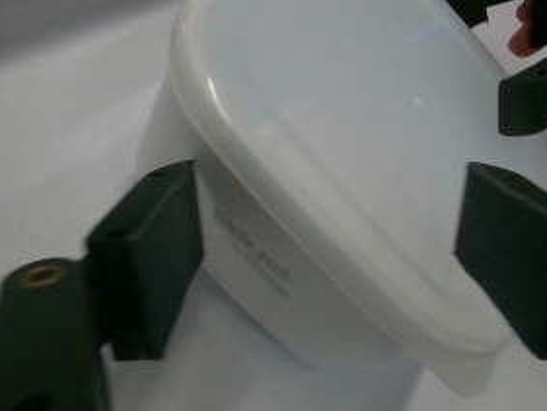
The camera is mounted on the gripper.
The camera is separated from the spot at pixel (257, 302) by 13.5 cm.
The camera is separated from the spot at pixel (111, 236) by 7.0 cm.
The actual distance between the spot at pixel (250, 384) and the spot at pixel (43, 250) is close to 7.3 cm.
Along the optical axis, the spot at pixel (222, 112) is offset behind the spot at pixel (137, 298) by 2.5 cm.
